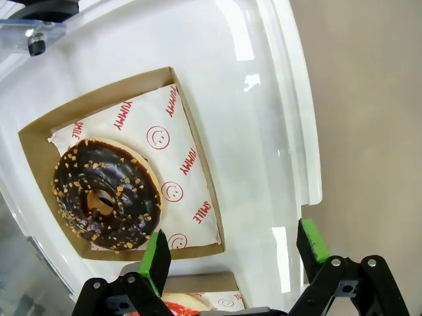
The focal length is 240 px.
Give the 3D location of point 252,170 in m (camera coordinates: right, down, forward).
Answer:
(0.031, 0.007, 0.172)

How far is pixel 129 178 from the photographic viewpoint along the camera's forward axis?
154 millimetres

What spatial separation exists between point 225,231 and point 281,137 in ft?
0.297

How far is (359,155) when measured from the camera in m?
0.166

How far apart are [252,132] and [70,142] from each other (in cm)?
14.7

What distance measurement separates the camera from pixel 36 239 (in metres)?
0.217

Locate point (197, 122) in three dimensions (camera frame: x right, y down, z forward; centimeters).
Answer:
(-0.9, -2.6, 16.2)

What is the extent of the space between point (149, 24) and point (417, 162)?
250mm

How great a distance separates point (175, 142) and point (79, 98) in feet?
0.246

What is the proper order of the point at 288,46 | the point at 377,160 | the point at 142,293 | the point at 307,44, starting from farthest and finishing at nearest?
1. the point at 377,160
2. the point at 307,44
3. the point at 288,46
4. the point at 142,293

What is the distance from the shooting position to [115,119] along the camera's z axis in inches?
6.49

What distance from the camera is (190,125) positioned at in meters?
0.155

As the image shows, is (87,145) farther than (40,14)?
Yes

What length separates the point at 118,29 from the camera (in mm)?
135

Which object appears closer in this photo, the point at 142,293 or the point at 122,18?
the point at 142,293

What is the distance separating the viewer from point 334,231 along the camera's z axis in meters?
0.194

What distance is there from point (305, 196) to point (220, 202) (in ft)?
0.215

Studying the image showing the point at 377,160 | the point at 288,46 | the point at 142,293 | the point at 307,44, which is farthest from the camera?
the point at 377,160

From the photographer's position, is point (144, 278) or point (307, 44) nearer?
point (144, 278)

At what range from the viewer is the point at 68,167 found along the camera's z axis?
15.3cm

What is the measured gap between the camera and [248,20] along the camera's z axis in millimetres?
130

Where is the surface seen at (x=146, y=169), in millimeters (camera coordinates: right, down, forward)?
(-44, 6, 161)

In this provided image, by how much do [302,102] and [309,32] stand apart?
5.6 centimetres
